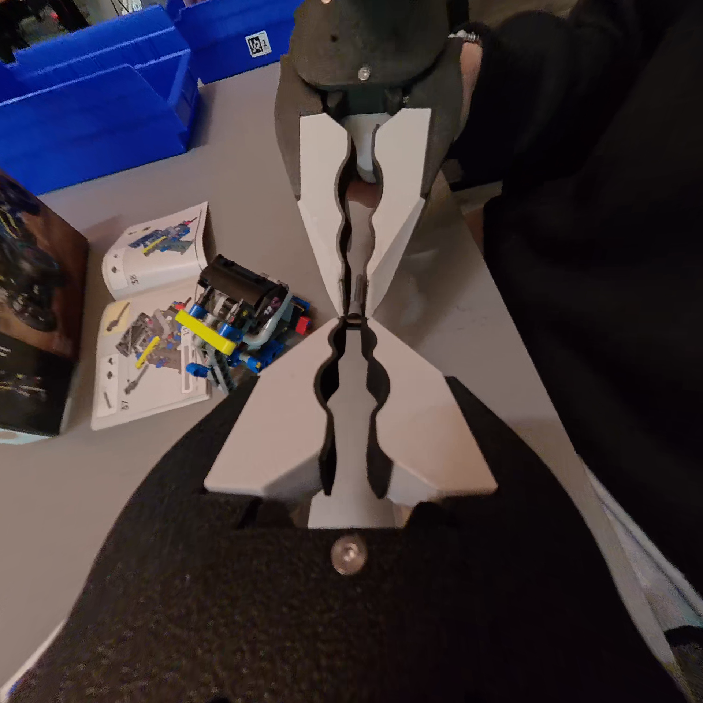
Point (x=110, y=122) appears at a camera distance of 379 millimetres.
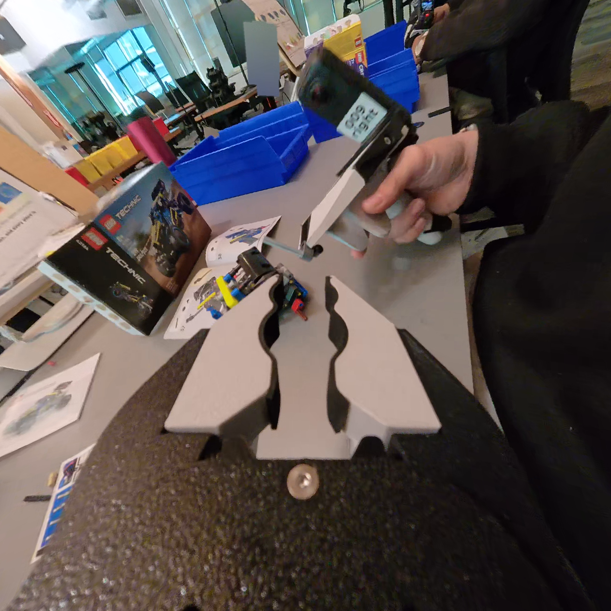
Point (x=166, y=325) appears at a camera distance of 360 millimetres.
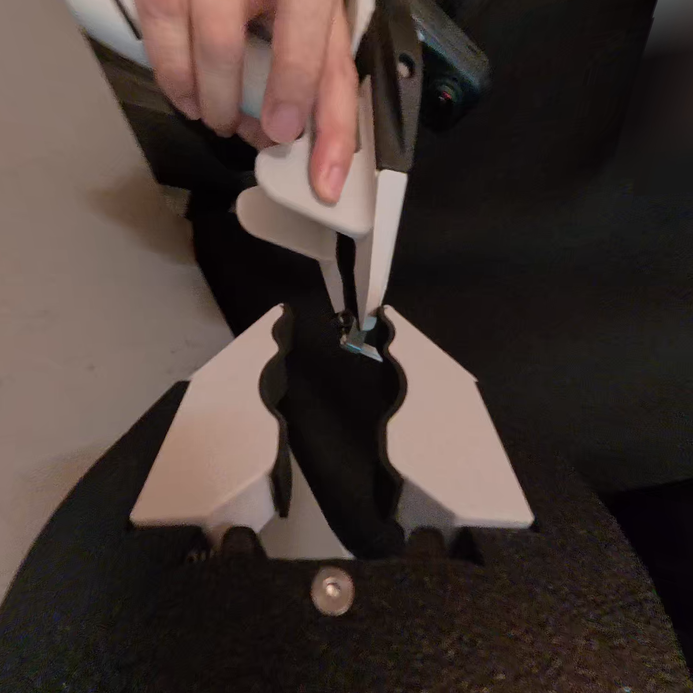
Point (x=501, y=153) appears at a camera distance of 246 millimetres.
